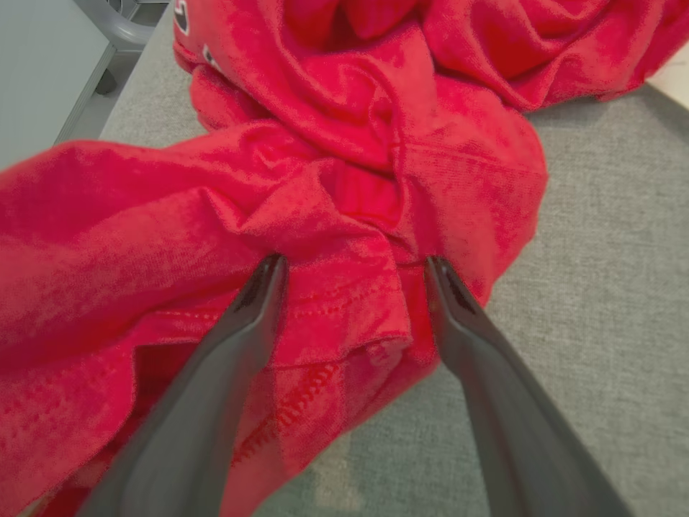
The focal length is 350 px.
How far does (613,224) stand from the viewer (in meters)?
0.116

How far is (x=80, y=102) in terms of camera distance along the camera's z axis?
56.9 centimetres

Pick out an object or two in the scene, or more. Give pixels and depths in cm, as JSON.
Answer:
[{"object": "garment", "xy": [345, 143], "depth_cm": 9.7}]

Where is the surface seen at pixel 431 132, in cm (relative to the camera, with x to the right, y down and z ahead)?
(2.2, -3.2, 8.6)

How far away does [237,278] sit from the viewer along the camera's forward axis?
10.3 cm

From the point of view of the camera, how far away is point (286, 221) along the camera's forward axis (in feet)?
0.303

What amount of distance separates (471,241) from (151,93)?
0.183 meters

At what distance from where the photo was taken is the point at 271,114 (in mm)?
109

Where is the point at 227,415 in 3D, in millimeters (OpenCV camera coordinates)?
(-23, 31, 69)

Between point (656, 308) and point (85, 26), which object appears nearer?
point (656, 308)

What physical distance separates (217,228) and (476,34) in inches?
3.66

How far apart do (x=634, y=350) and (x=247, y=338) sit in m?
0.113

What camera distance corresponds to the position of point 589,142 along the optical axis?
0.408 feet

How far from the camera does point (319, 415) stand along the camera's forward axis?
0.307 feet

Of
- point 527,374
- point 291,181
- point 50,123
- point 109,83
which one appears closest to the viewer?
point 527,374

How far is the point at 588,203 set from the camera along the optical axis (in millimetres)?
119

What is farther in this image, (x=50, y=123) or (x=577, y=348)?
(x=50, y=123)

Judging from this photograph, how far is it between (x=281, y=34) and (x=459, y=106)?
2.03 inches
